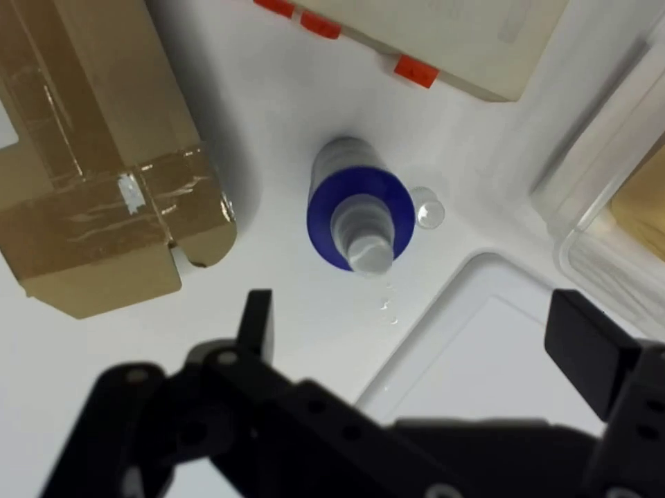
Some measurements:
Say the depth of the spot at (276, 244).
Its depth is about 0.377 metres.
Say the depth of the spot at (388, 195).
Its depth is about 0.223 metres.
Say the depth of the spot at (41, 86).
Its depth is about 0.284 metres.
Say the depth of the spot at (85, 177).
Its depth is about 0.301 metres.
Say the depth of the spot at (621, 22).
Its depth is about 0.342 metres.
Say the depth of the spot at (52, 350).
Its depth is about 0.399 metres.
